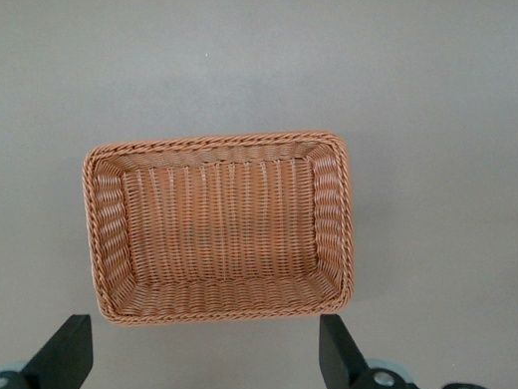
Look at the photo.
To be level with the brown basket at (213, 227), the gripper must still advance 39.1 centimeters.
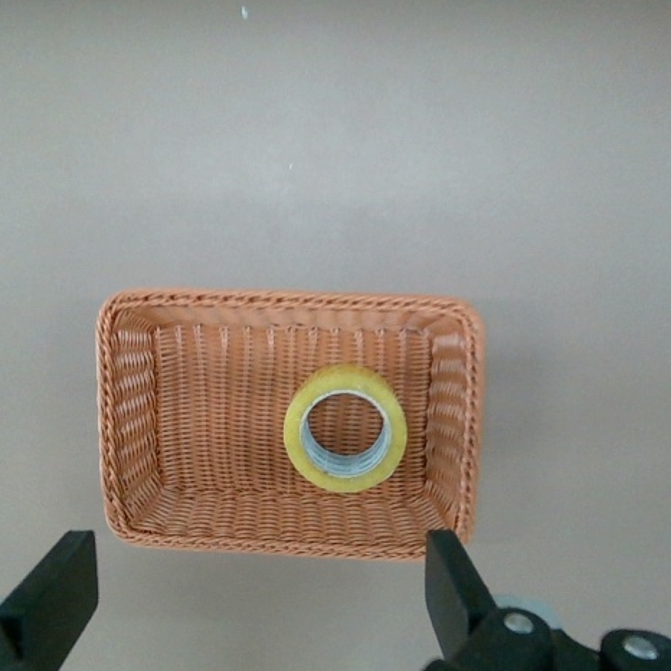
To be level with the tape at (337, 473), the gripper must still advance 34.4 centimeters.
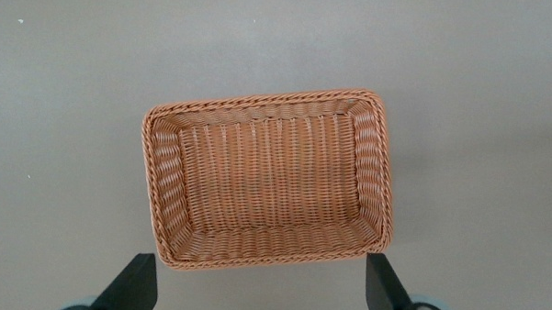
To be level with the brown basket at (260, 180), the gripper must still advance 39.2 centimeters.
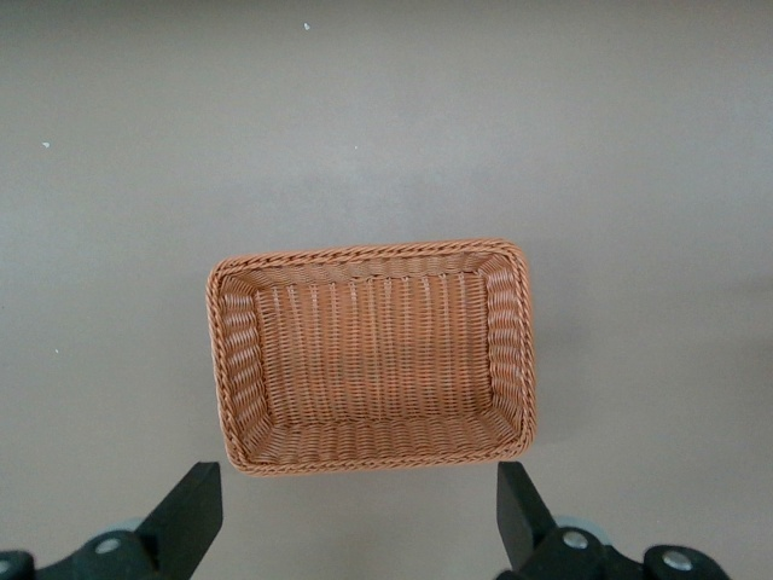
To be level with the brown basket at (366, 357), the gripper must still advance 39.2 centimeters.
